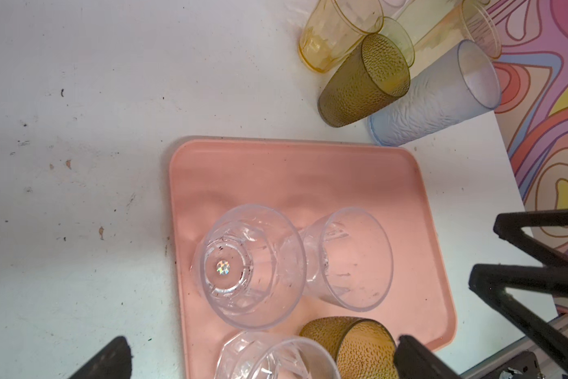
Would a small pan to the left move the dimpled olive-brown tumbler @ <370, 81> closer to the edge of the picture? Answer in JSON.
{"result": "yes"}
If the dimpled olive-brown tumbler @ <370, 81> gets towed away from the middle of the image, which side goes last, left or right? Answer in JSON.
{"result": "left"}
